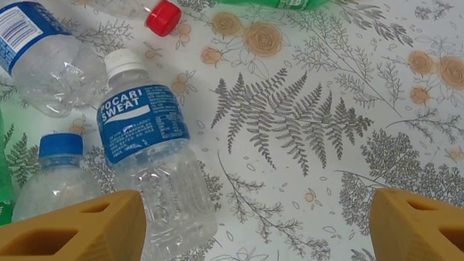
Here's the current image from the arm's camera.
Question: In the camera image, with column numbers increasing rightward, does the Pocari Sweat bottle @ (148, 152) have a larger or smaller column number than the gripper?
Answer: smaller

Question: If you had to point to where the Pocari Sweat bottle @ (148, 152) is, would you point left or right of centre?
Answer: left

